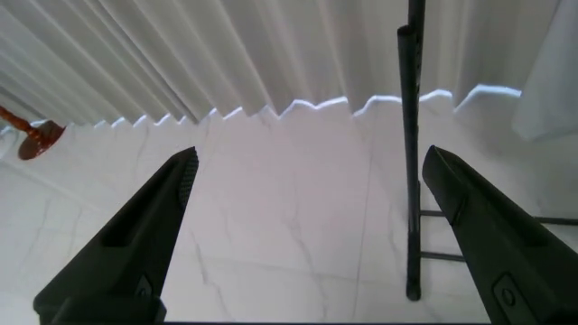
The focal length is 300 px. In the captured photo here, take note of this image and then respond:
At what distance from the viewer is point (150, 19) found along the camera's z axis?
1233 mm

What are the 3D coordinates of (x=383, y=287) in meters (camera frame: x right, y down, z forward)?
(0.303, 0.390, 0.918)

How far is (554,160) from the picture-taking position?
954 millimetres

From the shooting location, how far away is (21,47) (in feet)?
4.884

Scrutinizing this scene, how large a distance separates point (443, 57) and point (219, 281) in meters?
1.196

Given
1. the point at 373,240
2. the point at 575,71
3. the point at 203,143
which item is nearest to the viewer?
the point at 575,71

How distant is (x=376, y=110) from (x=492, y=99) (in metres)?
0.453

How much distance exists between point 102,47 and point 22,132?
152.4 centimetres

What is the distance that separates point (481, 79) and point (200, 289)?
1.364m

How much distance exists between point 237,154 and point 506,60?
1167 millimetres

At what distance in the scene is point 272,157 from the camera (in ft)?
4.529

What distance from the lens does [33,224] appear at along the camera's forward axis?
65.59 inches

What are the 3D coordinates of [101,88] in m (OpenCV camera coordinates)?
(-1.061, -0.434, 1.667)

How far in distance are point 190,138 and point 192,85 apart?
308 mm

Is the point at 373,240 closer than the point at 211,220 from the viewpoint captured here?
Yes

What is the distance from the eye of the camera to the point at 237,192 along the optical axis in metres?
1.340

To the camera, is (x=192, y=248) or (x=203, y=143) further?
(x=203, y=143)

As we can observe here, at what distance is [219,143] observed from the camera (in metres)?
1.553

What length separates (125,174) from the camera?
1652 millimetres

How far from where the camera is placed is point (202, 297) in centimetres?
109.5

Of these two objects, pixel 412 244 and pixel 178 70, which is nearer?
pixel 412 244

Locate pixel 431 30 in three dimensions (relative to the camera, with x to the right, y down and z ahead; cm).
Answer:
(50.4, -46.6, 101.7)

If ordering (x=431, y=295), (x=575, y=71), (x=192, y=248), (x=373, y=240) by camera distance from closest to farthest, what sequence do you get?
(x=575, y=71) → (x=431, y=295) → (x=373, y=240) → (x=192, y=248)
